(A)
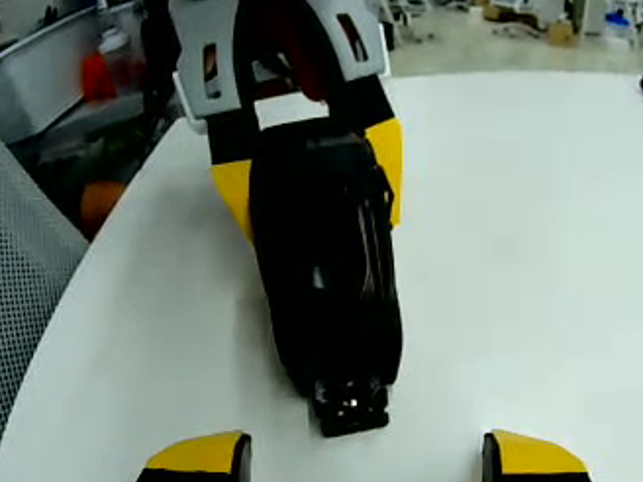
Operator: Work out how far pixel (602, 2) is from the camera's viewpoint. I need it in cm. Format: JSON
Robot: {"estimate_cm": 278.0}
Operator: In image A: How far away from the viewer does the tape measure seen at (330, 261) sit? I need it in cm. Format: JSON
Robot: {"estimate_cm": 12.9}
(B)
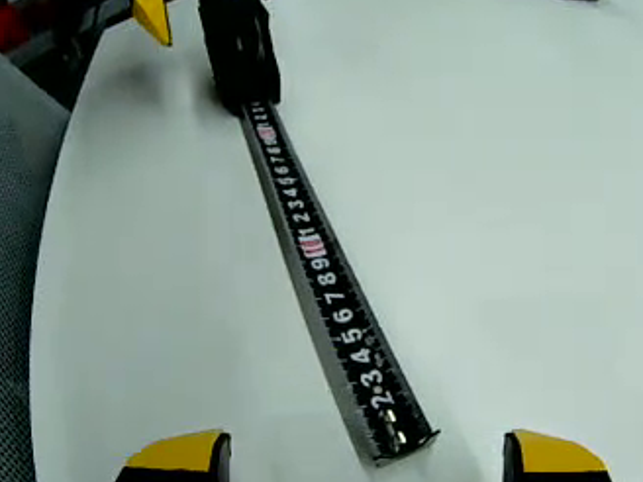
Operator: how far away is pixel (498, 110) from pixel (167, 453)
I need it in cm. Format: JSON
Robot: {"estimate_cm": 27.1}
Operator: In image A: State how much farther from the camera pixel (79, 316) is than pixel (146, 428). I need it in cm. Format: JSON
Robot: {"estimate_cm": 6.0}
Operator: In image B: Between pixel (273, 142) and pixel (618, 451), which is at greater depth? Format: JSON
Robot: {"estimate": "pixel (273, 142)"}
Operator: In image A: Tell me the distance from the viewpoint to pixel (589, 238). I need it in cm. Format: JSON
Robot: {"estimate_cm": 19.6}
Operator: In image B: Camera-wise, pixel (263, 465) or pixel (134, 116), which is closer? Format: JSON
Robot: {"estimate": "pixel (263, 465)"}
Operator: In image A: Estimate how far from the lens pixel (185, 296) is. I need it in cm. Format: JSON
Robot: {"estimate_cm": 21.1}
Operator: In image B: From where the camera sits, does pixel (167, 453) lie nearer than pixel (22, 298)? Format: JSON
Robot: {"estimate": true}
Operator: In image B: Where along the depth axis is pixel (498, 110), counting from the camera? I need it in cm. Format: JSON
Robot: {"estimate_cm": 25.6}
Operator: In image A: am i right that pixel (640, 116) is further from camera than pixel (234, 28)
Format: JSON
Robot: {"estimate": true}
